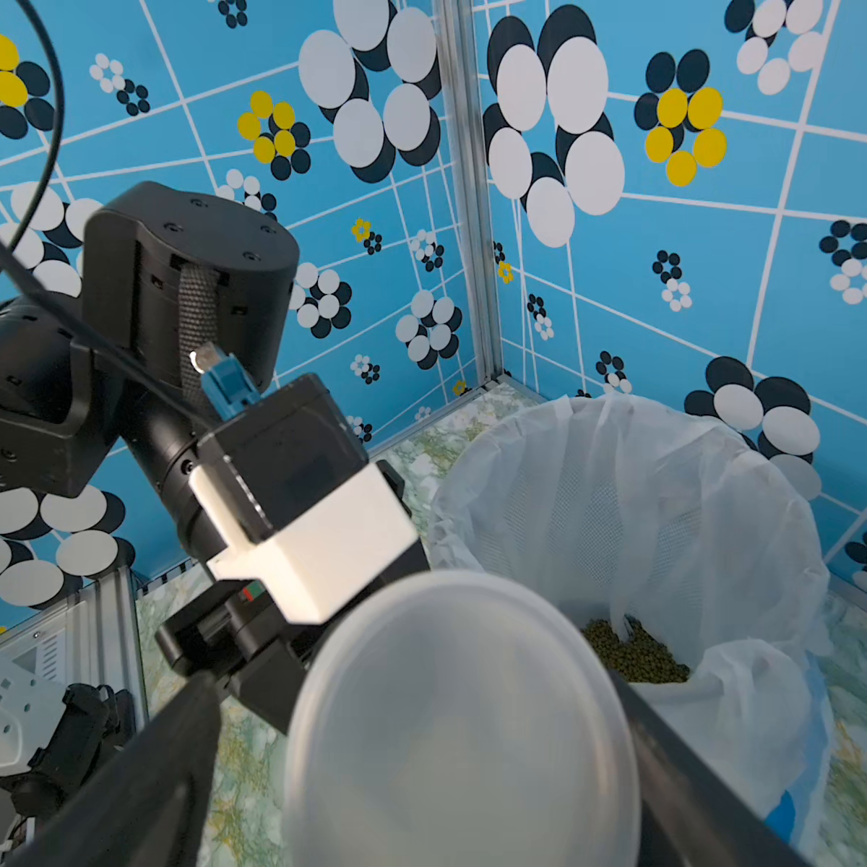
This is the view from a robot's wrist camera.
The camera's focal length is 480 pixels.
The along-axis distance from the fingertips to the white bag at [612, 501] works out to 0.305 m.
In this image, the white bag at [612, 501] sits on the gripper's right.
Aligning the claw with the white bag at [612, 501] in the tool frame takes 0.198 m to the right and 0.167 m down.
